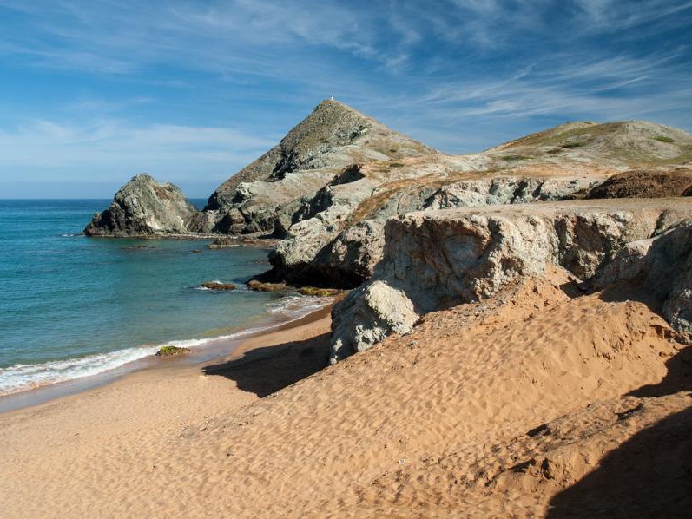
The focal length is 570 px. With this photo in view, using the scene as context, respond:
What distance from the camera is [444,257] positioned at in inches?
581

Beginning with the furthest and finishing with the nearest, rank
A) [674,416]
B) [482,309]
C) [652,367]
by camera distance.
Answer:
[482,309], [652,367], [674,416]

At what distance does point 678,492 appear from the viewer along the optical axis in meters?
6.51

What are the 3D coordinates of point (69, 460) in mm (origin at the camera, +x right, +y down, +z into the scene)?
(-6020, 4369, 12304)

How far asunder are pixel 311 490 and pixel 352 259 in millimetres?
22481

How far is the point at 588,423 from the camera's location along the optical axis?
8686mm

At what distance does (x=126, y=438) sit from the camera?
13.1 m

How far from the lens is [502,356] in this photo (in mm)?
11226

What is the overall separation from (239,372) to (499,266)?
9.00 m

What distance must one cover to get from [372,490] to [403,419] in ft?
6.16

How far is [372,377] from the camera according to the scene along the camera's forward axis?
12.3 m

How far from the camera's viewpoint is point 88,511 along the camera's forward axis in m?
10.1

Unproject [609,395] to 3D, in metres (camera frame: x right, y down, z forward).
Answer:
(4.52, 2.34, 9.98)

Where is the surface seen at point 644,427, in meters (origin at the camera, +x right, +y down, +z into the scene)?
(4.09, 2.30, 7.97)

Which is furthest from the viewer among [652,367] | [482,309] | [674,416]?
[482,309]

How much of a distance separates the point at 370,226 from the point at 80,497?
75.2ft

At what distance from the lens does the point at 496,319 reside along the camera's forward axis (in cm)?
1242

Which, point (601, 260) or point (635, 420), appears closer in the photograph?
point (635, 420)

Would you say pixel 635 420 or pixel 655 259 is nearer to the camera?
pixel 635 420

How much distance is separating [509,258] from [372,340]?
3.84 meters

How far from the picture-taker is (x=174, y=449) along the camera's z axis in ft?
39.5

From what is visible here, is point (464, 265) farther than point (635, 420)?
Yes

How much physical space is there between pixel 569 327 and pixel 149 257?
46.3 meters
